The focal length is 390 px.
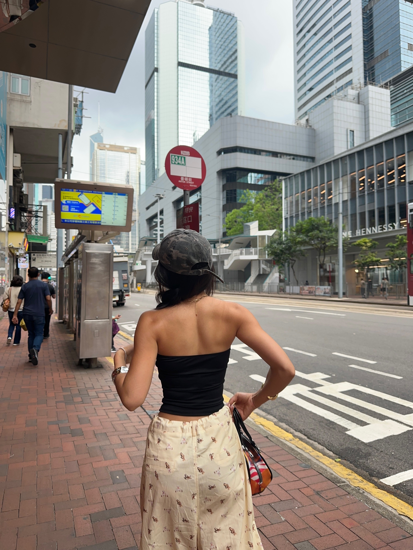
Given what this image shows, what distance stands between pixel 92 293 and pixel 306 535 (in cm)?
539

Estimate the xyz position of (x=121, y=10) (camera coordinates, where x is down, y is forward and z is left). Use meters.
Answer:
(-3.30, 4.91, 1.05)

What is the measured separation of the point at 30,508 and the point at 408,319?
14014 millimetres

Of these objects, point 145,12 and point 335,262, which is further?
point 335,262

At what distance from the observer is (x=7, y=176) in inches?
655

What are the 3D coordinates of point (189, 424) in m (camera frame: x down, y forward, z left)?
(0.56, 1.48, 0.07)

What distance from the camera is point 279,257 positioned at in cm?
3934

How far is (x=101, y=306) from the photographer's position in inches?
281

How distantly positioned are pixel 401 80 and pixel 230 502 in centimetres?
7655

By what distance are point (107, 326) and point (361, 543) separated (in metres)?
5.55

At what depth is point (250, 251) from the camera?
47.0 m

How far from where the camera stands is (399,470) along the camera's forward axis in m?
3.53

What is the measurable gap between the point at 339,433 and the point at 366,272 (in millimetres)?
29575

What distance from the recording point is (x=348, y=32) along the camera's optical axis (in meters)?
76.8

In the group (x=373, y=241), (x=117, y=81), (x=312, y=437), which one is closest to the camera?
(x=312, y=437)

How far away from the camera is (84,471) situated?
133 inches

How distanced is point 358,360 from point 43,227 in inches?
1108

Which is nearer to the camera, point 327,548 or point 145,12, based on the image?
point 327,548

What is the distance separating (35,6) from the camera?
207cm

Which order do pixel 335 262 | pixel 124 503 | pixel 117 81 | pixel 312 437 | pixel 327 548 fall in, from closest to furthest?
pixel 327 548 < pixel 124 503 < pixel 312 437 < pixel 117 81 < pixel 335 262

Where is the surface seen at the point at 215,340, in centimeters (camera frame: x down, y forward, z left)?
(25, 153, -4)

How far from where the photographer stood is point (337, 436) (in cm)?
432

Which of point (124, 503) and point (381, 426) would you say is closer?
point (124, 503)
